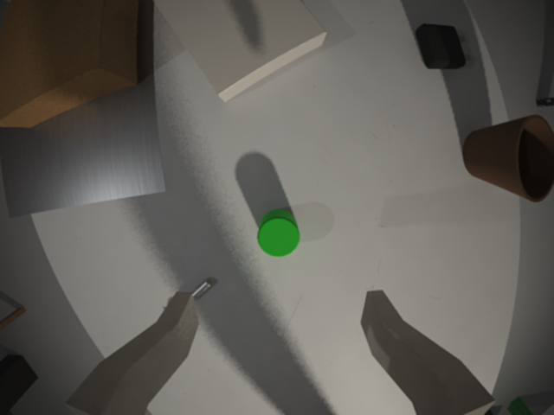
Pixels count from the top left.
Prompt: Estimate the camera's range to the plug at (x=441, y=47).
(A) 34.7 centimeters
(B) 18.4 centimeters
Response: (B)

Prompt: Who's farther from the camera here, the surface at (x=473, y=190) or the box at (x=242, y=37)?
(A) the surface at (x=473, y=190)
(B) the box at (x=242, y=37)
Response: (A)

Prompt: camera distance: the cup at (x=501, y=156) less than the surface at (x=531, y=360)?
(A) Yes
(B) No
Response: (A)

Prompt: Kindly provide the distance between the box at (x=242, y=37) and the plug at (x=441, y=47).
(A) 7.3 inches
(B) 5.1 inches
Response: (A)

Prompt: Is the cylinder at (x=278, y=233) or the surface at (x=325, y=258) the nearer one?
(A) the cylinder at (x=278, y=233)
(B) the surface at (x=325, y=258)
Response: (A)

